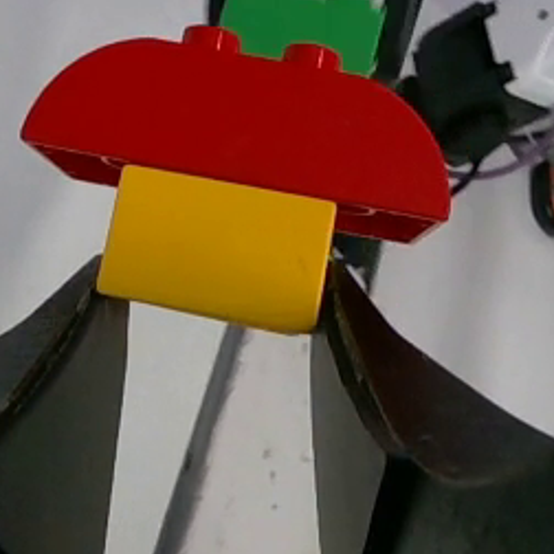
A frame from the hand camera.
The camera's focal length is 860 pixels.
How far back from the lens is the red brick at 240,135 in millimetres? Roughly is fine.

The camera is 122 millimeters from the red brick at 240,135.

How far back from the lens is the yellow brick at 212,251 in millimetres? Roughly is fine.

The camera is 120 millimeters from the yellow brick at 212,251.

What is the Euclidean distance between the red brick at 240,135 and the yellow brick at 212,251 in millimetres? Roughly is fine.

approx 17 millimeters

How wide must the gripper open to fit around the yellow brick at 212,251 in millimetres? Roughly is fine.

Just about 19 millimeters.

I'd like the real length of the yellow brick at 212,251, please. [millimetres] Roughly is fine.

Estimated 31 millimeters.

